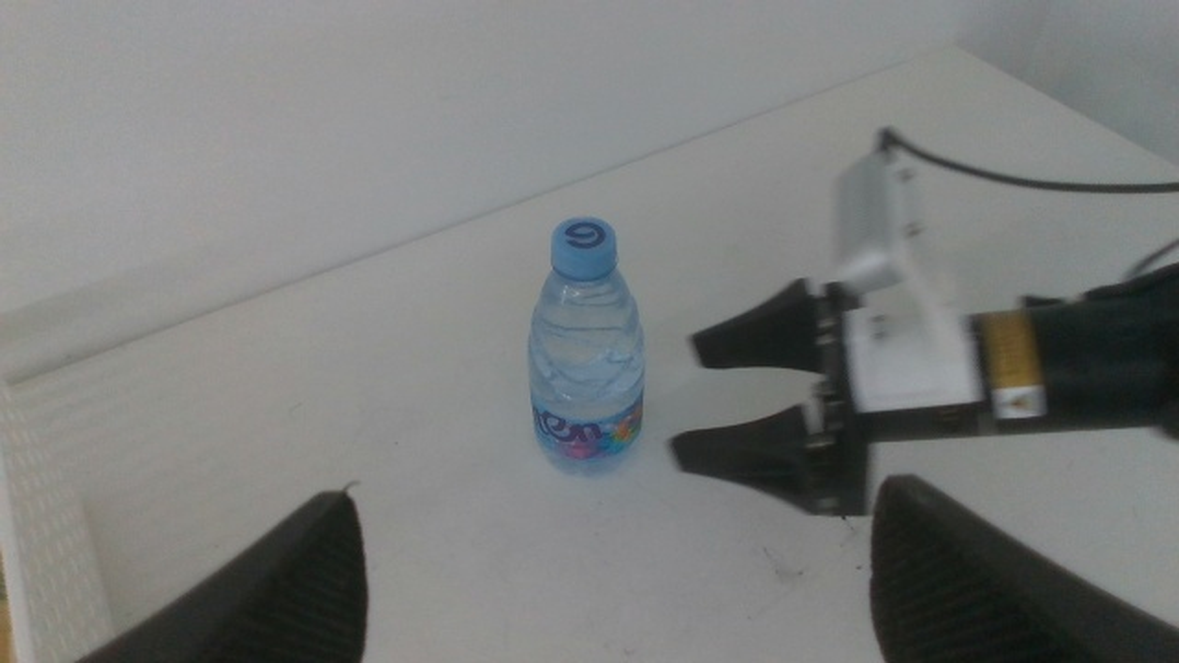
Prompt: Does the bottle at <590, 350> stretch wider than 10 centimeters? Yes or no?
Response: No.

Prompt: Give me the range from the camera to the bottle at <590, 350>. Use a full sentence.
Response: From the lens, the bottle at <590, 350> is about 42.1 centimeters away.

